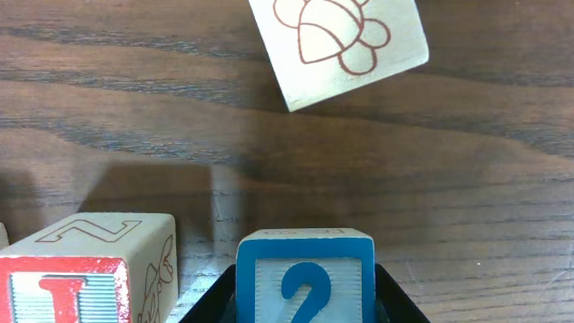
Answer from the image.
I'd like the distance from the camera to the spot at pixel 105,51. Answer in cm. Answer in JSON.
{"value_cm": 9.7}
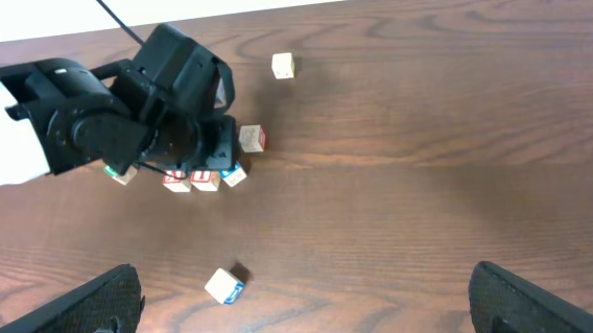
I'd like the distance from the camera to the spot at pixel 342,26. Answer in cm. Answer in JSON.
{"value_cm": 60.2}
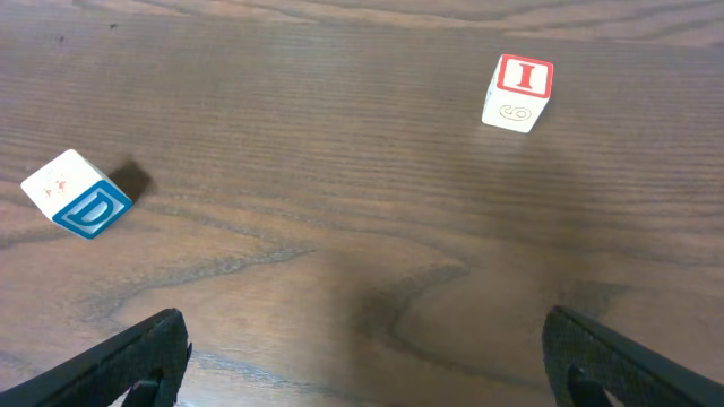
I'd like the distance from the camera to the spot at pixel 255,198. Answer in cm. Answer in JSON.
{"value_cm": 20.9}
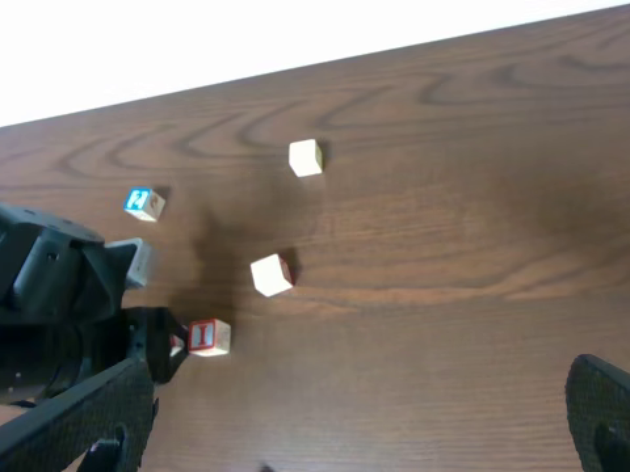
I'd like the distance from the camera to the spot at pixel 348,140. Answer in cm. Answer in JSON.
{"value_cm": 51.7}
